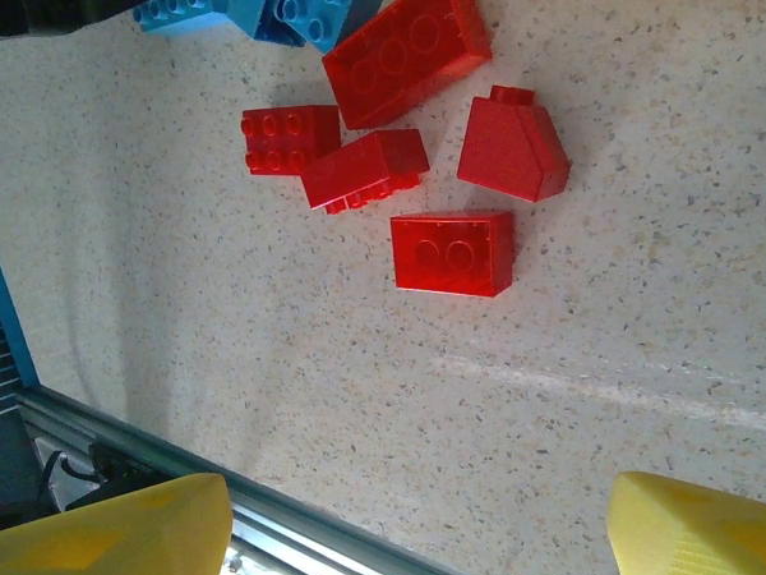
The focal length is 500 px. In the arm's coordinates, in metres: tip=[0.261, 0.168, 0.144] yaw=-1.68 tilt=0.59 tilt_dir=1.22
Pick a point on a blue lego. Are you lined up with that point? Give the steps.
Blue lego: at (324, 22)
Going straight down, the gripper lands at: (599, 306)
Gap right in the image ~ -0.115 m
Gap up in the image ~ 0.111 m
Image right, in the arm's axes = (cos(yaw), sin(yaw)) = (cos(-1.68), sin(-1.68)) = (-0.109, -0.994)
Image up, in the arm's axes = (-sin(yaw), cos(yaw)) = (0.994, -0.109)
Move = gap right * image right + gap up * image up = -0.115 * (-0.109, -0.994) + 0.111 * (0.994, -0.109) = (0.123, 0.102) m
Goal = tip + move = (0.261, 0.168) + (0.123, 0.102) = (0.384, 0.270) m
Distance to move = sqrt(0.123**2 + 0.102**2) = 0.160 m
Lined up (within 0.02 m)? 0.160 >= 0.02, so no
